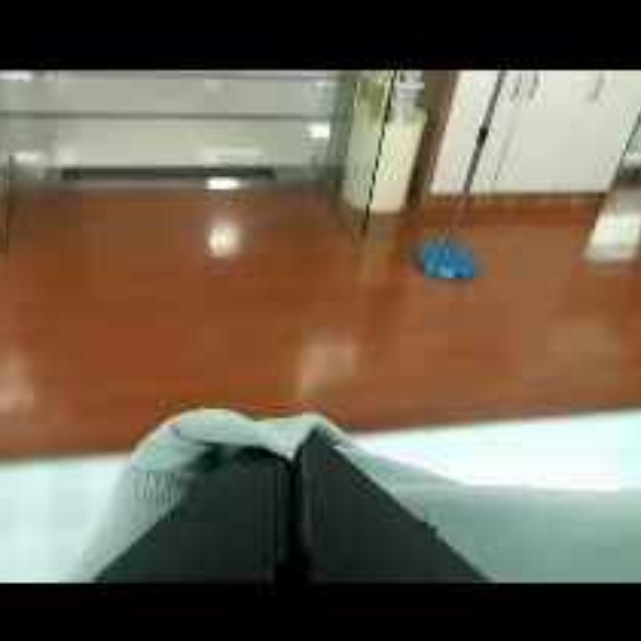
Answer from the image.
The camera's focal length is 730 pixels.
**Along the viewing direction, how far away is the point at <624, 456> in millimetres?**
About 1005 mm.

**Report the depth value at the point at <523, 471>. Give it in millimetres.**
About 961 mm.

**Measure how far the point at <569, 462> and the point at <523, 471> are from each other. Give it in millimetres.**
71 mm

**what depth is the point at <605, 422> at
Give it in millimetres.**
I'd say 1057 mm.

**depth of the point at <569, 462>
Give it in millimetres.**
The depth is 984 mm.

